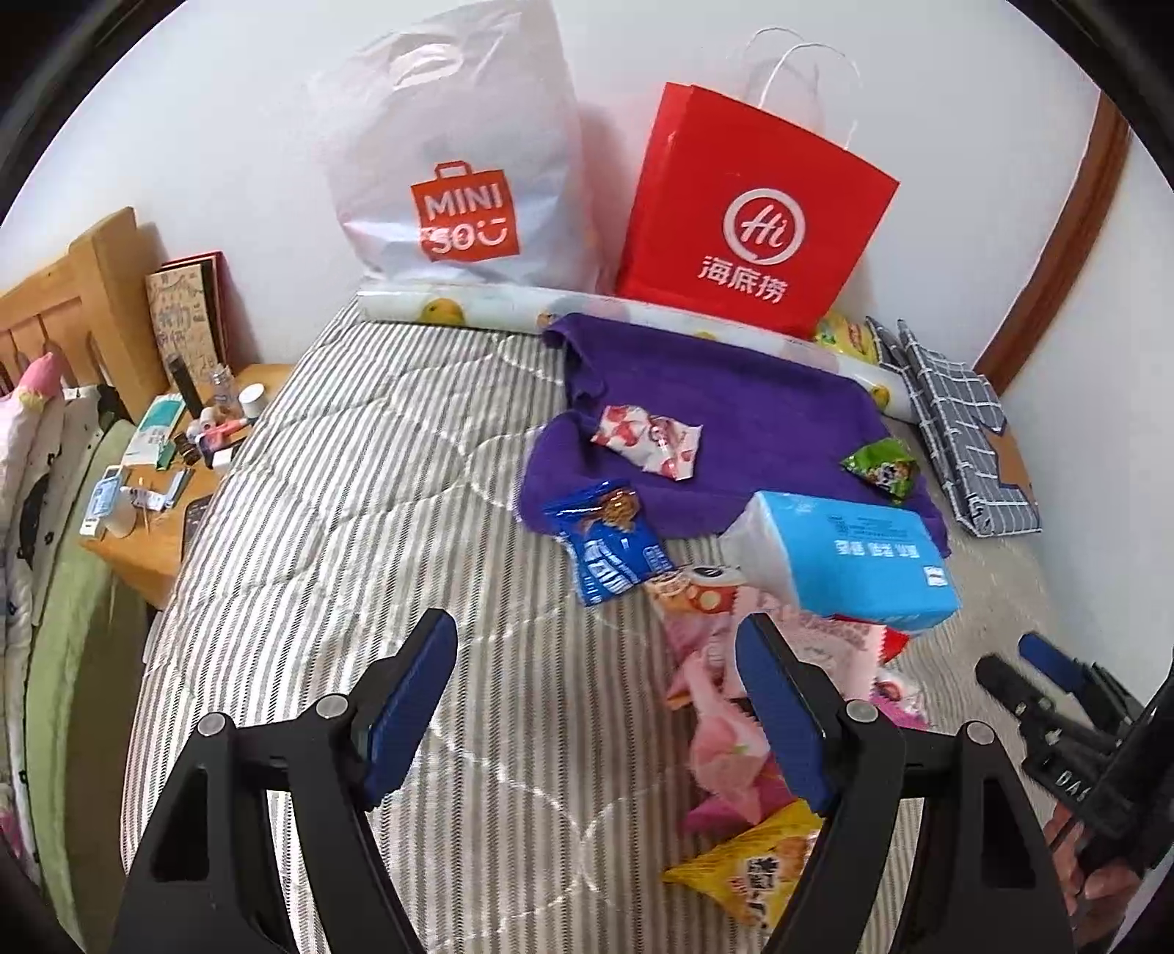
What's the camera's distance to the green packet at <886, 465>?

12.9 inches, roughly.

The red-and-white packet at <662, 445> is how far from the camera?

11.9 inches, roughly.

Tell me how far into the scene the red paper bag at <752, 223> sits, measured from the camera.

It's 14.3 inches away.

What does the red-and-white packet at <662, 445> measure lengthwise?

Looks like 2.8 inches.

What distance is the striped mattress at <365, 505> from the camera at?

9.9 inches or so.

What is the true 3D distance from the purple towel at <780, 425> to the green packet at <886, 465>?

Estimated: 4.3 inches.

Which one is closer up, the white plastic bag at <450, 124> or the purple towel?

The white plastic bag is nearer the lens.

